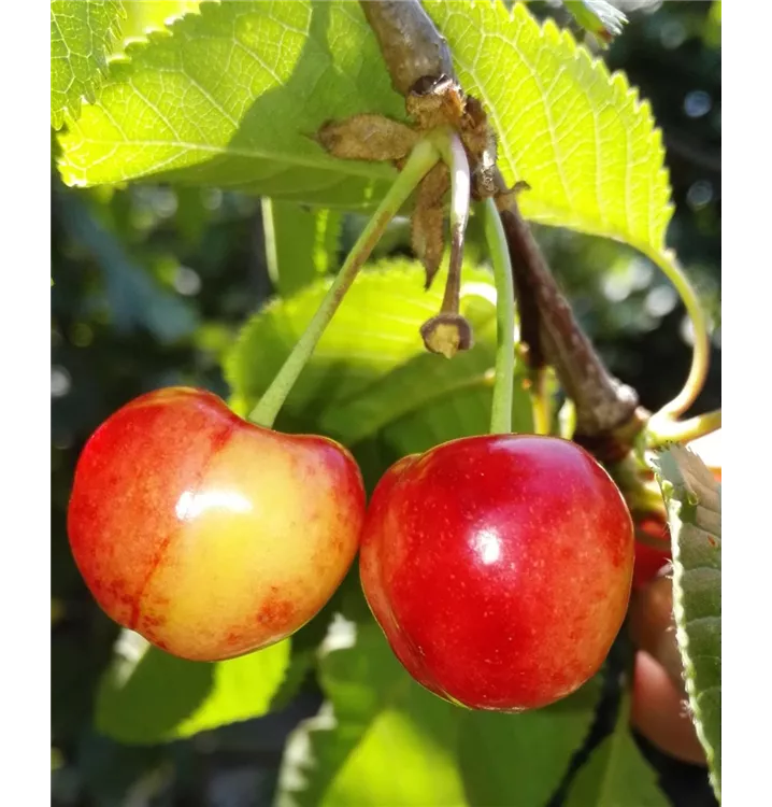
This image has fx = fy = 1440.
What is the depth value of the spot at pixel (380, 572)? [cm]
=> 11.0 cm
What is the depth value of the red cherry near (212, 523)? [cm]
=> 10.8 cm
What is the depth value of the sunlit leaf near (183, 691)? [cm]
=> 16.4 cm
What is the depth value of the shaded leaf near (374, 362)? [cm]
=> 15.7 cm
